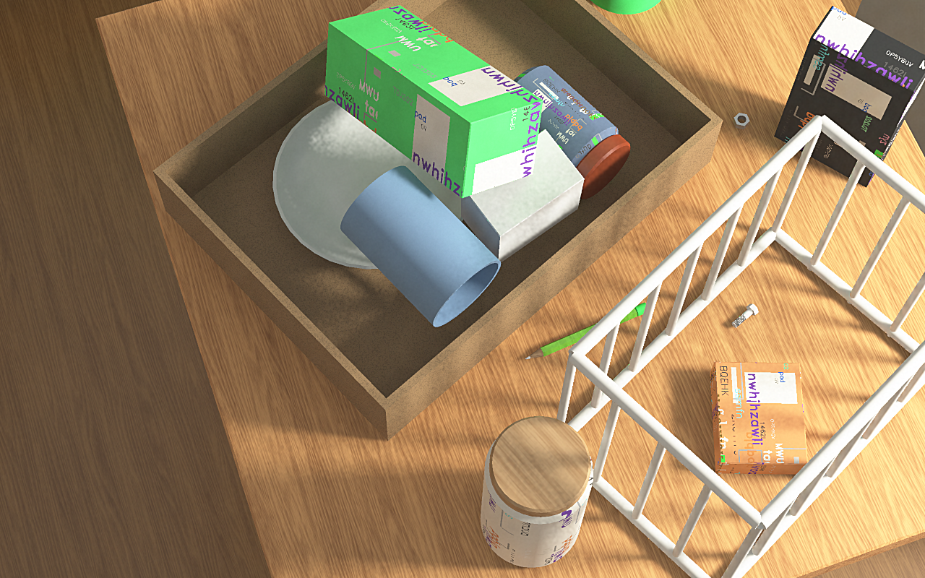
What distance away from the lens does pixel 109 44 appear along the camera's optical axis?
1.583 metres

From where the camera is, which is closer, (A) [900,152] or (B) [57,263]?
(A) [900,152]

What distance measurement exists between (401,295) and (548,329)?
133 millimetres

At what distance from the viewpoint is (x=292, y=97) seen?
1517 mm

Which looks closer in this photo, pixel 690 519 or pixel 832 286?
pixel 690 519

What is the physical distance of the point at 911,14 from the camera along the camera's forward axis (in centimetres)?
200.7

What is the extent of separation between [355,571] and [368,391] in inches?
5.93

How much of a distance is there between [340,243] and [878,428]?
493 millimetres

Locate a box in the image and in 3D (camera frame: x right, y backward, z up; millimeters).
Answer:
(525, 202), at (52, -1386, 72)

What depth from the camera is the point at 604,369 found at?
1343 mm

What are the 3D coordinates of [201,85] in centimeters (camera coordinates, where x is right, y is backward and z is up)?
(-24.5, -156.5, 19.1)

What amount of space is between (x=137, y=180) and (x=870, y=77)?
1131 mm

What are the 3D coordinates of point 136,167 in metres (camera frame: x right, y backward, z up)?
(-0.435, -2.228, 0.161)

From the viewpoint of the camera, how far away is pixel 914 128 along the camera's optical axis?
2.095 meters

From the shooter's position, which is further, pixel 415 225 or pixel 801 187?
pixel 801 187

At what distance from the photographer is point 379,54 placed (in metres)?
1.391

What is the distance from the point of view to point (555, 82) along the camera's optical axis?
1488 mm

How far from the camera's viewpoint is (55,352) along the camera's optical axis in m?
2.116
